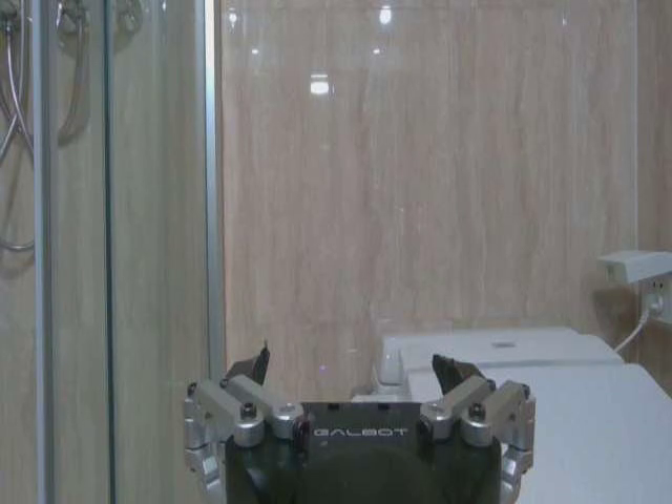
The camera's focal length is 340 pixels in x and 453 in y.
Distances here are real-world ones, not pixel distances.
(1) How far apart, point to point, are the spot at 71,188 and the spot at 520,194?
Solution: ~91.1 centimeters
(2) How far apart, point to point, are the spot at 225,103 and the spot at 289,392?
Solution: ~55.2 centimeters
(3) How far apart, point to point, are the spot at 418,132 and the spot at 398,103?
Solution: ~7.6 centimeters
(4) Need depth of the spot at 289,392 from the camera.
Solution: ~81.6 centimeters
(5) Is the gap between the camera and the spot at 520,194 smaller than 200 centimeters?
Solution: Yep
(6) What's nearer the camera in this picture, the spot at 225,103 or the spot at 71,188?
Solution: The spot at 71,188
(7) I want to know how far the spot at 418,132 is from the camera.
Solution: ~87.0 centimeters
